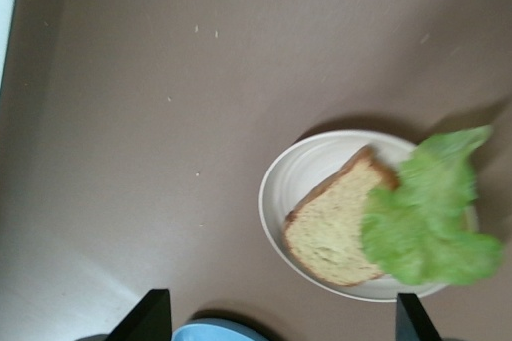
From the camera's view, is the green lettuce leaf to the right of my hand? Yes.
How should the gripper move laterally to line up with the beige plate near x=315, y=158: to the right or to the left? right
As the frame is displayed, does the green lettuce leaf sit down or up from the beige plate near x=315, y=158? down
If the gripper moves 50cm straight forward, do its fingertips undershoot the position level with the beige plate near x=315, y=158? No.
